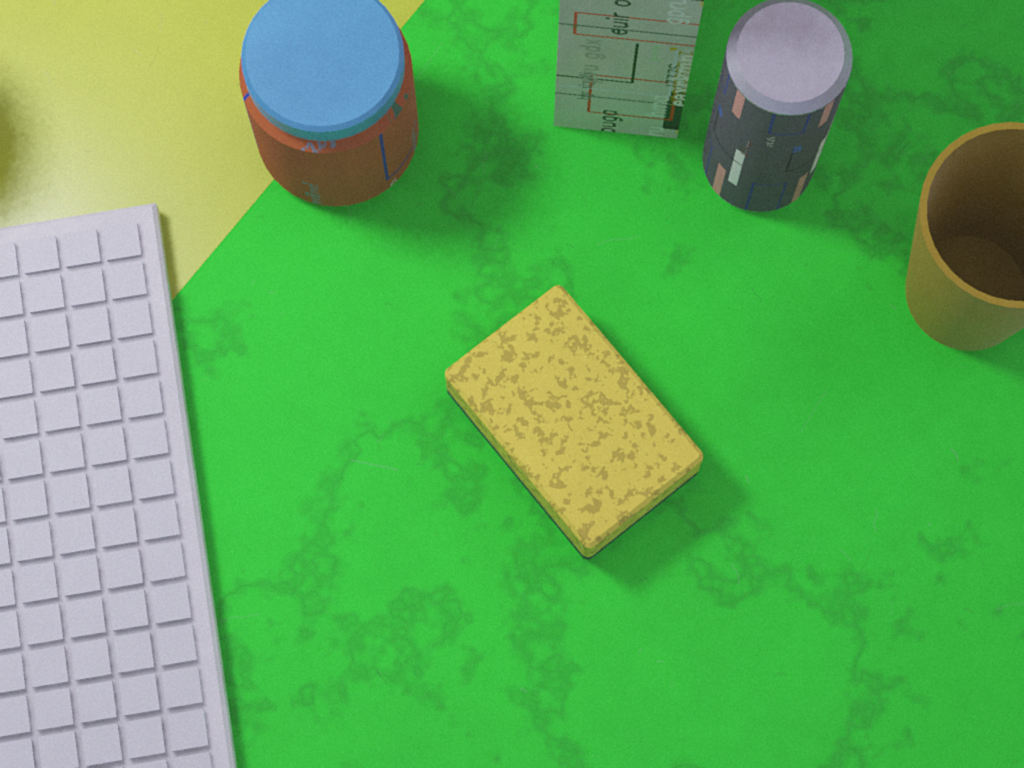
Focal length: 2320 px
> Depth of the jar located at (330, 97) from the viewer? (Unit: cm) Return JSON.
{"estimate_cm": 100.6}
> Depth of the can located at (775, 103) from the viewer? (Unit: cm) Return JSON.
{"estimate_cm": 96.8}
> Depth of the sponge located at (573, 422) from the viewer? (Unit: cm) Return JSON.
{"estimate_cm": 103.7}
> Depth of the surface at (338, 530) from the viewer? (Unit: cm) Return JSON.
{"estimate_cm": 105.7}
> Depth of the surface at (415, 146) from the viewer? (Unit: cm) Return JSON.
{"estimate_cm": 109.5}
